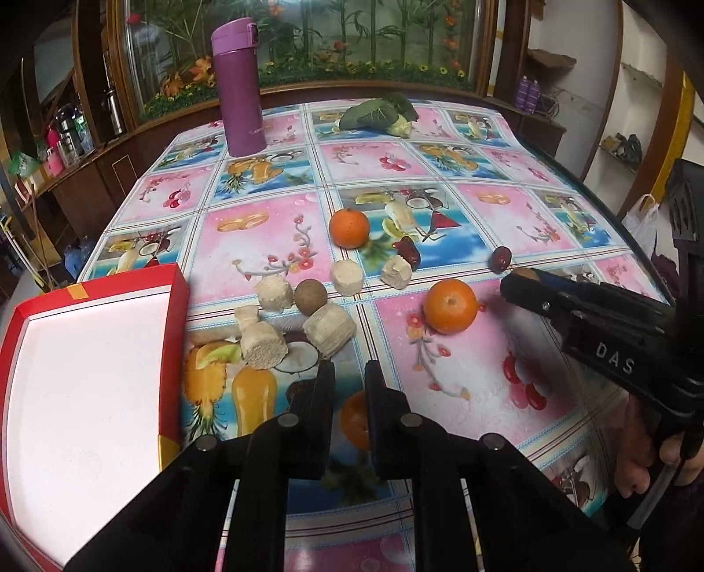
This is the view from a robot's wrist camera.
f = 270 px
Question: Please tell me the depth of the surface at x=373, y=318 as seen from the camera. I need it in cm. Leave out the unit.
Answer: 18.2

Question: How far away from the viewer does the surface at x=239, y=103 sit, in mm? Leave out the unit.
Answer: 290

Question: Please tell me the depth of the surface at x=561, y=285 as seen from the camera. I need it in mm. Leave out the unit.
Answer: 138

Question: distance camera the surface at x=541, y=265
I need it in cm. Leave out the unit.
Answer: 21.9

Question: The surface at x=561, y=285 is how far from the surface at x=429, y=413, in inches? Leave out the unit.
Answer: 4.7

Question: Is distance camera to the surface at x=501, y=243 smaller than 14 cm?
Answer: No.

